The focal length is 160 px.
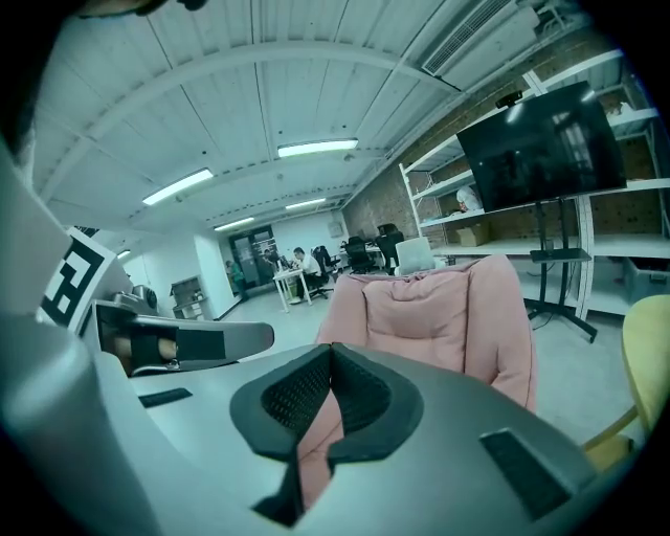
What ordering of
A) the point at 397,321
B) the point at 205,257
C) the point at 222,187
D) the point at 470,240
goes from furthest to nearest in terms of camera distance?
the point at 205,257 > the point at 222,187 > the point at 470,240 > the point at 397,321

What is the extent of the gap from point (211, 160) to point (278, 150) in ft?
3.847

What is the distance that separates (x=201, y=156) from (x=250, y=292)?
4.155 metres

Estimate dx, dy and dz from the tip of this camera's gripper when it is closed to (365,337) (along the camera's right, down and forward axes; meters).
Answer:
(0.130, 0.226, 0.457)

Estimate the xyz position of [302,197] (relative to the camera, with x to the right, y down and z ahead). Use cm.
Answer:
(-94.0, -201.1, 447.6)

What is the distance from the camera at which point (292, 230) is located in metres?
4.655

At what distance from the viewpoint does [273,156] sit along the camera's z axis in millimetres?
2420

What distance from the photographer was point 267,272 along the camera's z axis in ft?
15.826

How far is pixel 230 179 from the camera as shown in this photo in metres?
2.372

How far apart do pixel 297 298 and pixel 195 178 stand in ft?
9.878

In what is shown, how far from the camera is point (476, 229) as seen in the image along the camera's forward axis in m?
1.498

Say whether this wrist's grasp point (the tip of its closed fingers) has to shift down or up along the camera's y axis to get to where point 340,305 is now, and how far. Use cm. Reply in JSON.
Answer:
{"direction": "down", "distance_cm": 10.9}

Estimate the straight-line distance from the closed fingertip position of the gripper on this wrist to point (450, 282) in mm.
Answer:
500

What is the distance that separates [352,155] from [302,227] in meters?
2.707

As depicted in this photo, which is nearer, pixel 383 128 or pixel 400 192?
pixel 383 128

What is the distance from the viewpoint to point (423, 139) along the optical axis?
2.092m

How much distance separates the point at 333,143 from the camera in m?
2.023

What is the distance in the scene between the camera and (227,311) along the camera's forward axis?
4.059m

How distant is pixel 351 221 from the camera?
582.0 centimetres

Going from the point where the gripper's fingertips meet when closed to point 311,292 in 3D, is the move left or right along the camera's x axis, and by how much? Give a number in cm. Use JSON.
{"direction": "left", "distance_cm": 50.2}

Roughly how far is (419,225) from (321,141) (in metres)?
1.894

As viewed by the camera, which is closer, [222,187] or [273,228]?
[222,187]

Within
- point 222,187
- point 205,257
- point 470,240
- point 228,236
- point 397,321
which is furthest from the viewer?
point 228,236

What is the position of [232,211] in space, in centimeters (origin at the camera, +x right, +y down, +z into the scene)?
(-294.8, -154.1, 406.4)

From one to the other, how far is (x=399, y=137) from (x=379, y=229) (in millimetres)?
2185

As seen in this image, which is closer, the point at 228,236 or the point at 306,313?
the point at 306,313

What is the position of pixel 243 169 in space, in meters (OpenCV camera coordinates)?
(-1.654, -1.755, 2.418)
